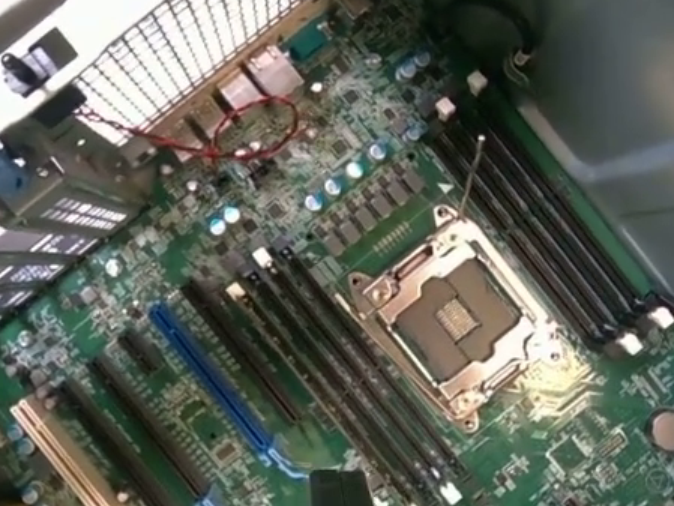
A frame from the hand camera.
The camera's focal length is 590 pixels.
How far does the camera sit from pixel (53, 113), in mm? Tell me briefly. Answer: It's about 165 millimeters away.
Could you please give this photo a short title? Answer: Inside an open computer case
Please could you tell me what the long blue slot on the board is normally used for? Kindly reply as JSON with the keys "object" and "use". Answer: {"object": "blue expansion slot", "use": "plugging in an expansion card, such as a graphics card"}
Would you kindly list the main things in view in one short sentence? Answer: There is a green circuit board with a metal-framed processor socket, black memory slots, a blue expansion slot, a looped red wire and a metal grille.
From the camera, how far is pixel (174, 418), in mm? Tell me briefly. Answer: Estimated at 296 millimeters.
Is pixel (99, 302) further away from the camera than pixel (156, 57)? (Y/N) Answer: Y
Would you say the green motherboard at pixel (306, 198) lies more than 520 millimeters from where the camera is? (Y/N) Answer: N
